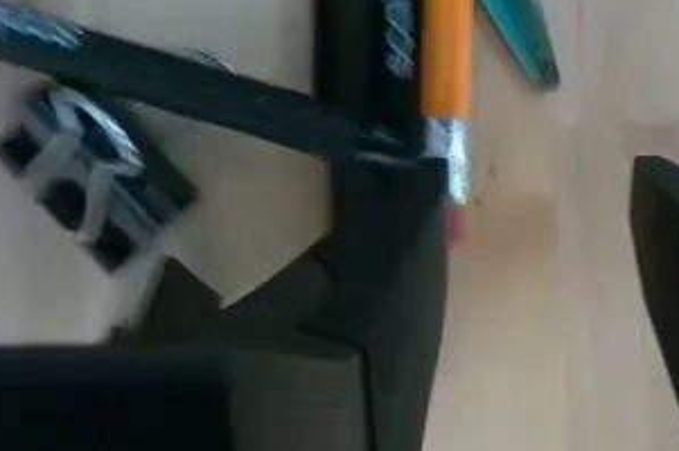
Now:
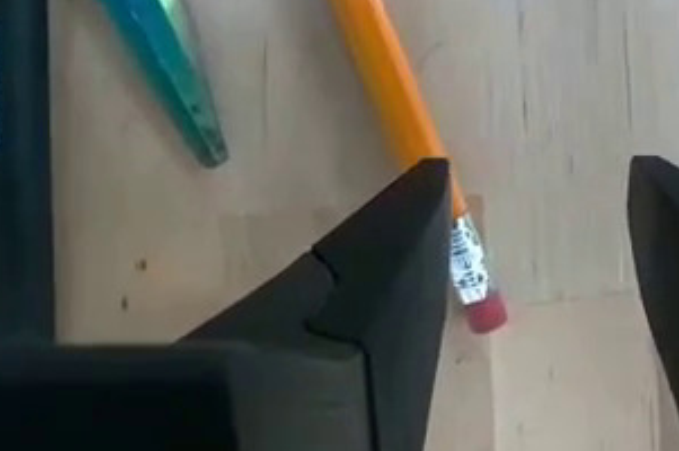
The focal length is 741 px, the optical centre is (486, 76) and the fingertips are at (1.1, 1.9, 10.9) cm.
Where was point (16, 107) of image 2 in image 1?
[419, 38]
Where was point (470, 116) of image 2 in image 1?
out of view
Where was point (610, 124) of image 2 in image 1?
out of view
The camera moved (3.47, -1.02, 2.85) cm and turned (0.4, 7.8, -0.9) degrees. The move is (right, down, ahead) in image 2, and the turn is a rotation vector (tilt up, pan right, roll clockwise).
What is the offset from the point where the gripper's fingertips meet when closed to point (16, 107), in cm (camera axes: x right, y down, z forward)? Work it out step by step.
Match in image 1: (419, 38)
Lens distortion: small
With the camera's turn undone = (419, 38) rotated by (-0.4, -7.8, 0.9) degrees = (316, 41)
Shift in x = 316 - 16 = 300 px
Pixels from centre = 316 - 486 = -170 px
Depth = (focal length * move right - pixels from centre * move ahead) / shift = (741 * 3.47 - (-170) * 2.85) / 300 = (2571.27 - (-484.5)) / 300 = 3055.77 / 300 = 10.2 cm
Right of the camera = (x - centre x) * depth / focal length = (16 - 486) * 10.2 / 741 = -6.5 cm
Down from the camera = (y - centre y) * depth / focal length = (107 - 76) * 10.2 / 741 = 0.4 cm
From the fingertips = (right, down, depth) - fingertips = (-6.5, 0.4, 10.2) - (1.1, 1.9, 10.9) = (-7.6, -1.5, -0.7) cm
If I closed now, would that point be between the fingertips? no
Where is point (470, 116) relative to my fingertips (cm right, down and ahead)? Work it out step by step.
Match in image 1: out of view, so can't triangulate
Estimated depth ~ 12.6 cm
Right of the camera = (x - centre x) * depth / focal length = (470 - 486) * 12.6 / 741 = -0.3 cm
Down from the camera = (y - centre y) * depth / focal length = (116 - 76) * 12.6 / 741 = 0.7 cm
From the fingertips = (right, down, depth) - fingertips = (-0.3, 0.7, 12.6) - (1.1, 1.9, 10.9) = (-1.4, -1.2, 1.7) cm
If I closed now, would that point be between the fingertips? no
